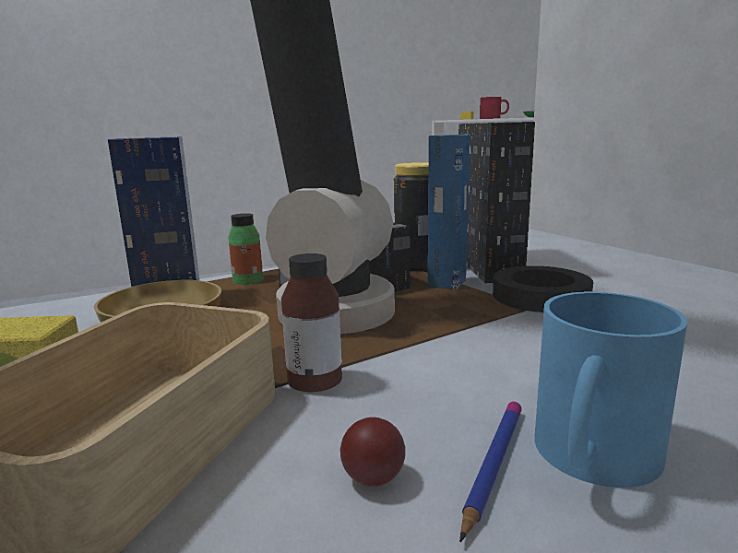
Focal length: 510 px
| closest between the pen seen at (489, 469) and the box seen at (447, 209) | the pen |
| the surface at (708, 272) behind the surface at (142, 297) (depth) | 15.3 cm |
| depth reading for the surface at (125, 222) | 57.8 cm |
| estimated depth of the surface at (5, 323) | 51.7 cm |
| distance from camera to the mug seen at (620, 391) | 28.9 cm |
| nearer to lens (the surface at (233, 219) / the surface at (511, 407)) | the surface at (511, 407) |
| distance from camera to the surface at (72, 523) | 24.4 cm |
